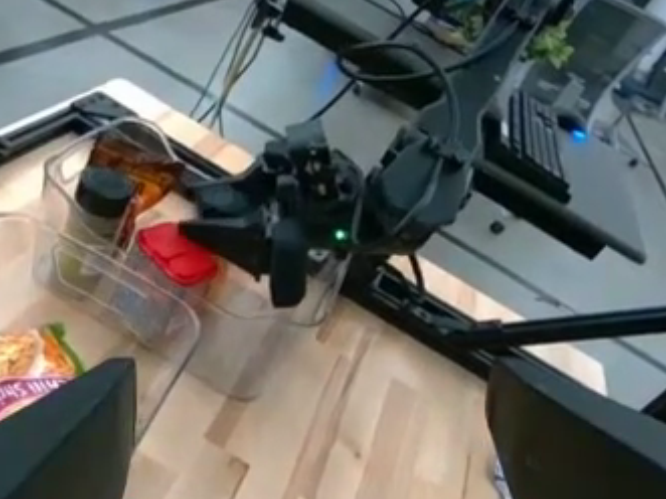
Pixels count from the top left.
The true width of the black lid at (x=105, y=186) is 4.1cm.
